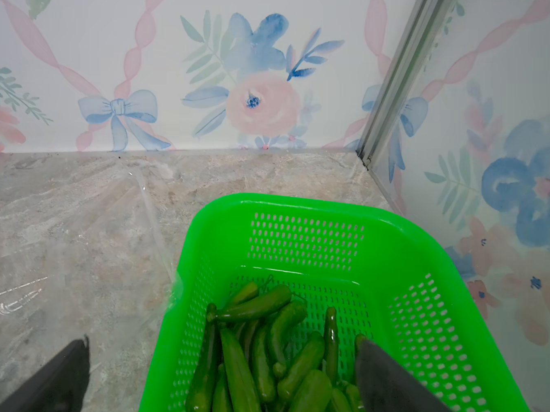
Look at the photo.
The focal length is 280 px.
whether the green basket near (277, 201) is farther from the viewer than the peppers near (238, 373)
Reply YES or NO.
YES
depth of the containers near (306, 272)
0.383 m
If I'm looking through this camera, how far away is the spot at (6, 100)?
0.415 m
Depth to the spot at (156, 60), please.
0.437 m
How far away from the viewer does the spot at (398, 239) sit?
0.341 m
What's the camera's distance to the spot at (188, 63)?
0.452 m
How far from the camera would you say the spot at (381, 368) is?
0.091 m
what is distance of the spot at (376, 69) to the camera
0.532 m
